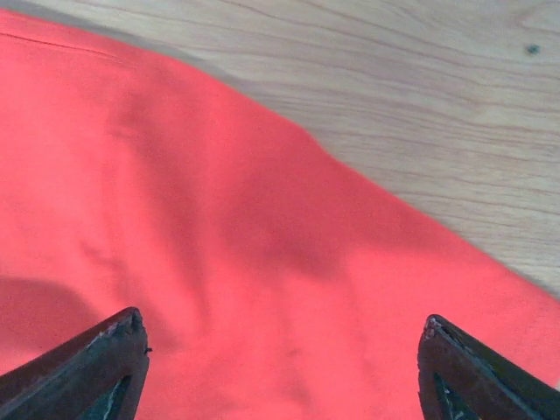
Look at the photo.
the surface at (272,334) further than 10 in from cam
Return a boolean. false
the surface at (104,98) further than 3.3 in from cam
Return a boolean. true
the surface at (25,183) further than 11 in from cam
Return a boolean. false
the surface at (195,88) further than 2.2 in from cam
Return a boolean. true
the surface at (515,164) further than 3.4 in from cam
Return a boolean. true
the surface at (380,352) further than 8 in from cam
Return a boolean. false
